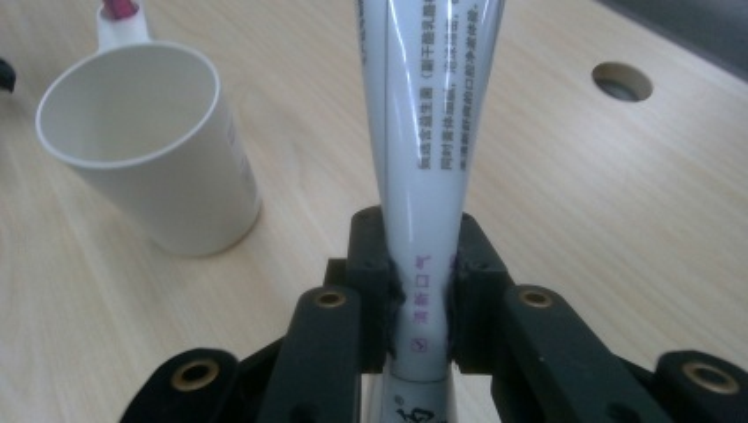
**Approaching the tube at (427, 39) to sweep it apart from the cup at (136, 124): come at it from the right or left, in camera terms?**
left

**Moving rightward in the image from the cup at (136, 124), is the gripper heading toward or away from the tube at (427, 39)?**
toward

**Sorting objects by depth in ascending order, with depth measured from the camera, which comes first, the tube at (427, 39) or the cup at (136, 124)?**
the tube

